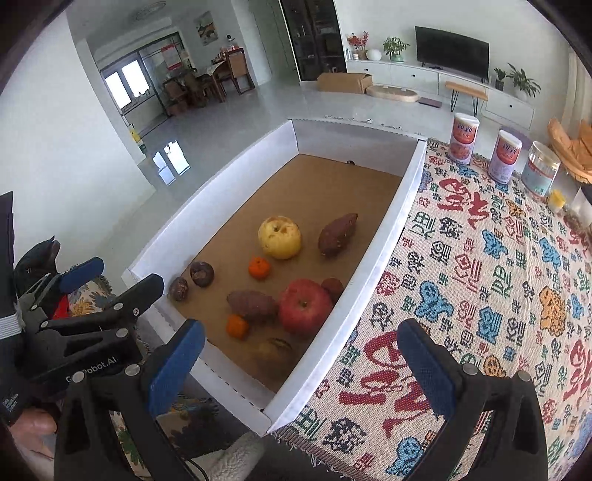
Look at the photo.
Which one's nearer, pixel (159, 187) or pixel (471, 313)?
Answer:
Pixel (471, 313)
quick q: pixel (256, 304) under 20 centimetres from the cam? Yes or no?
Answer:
No
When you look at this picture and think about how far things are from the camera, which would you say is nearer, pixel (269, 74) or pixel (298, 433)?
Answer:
Pixel (298, 433)
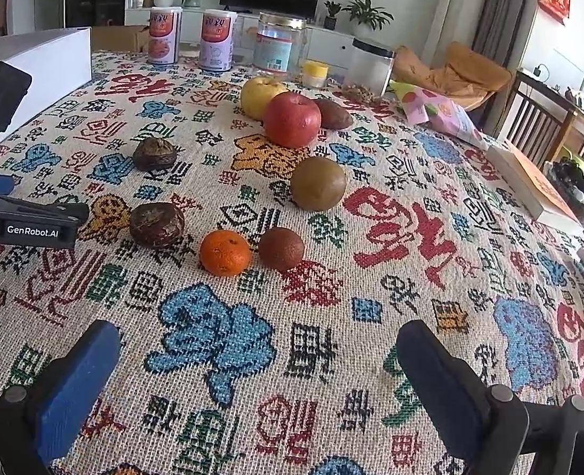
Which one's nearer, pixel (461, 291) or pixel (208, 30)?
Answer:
Pixel (461, 291)
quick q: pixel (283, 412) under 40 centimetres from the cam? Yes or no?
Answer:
Yes
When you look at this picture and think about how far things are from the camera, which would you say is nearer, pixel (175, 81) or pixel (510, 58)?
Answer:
Pixel (175, 81)
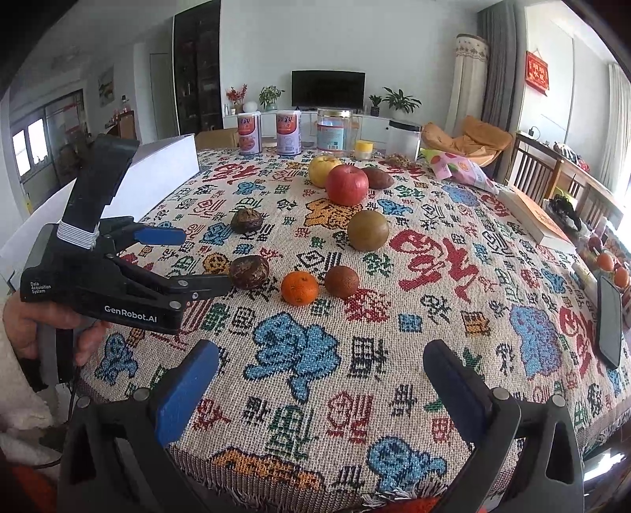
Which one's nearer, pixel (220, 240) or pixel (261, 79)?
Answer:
Pixel (220, 240)
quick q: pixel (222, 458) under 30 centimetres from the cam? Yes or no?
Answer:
Yes
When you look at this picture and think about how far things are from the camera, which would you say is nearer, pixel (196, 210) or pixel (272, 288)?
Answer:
Pixel (272, 288)
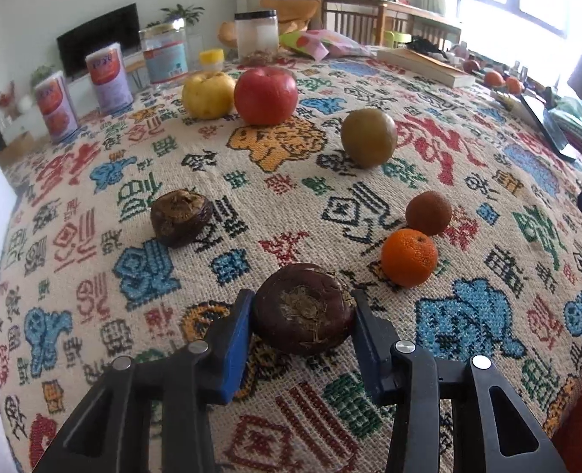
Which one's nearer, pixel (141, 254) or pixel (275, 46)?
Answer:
Pixel (141, 254)
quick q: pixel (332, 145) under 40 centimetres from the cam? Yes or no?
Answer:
Yes
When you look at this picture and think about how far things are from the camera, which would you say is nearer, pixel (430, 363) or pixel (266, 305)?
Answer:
Pixel (430, 363)
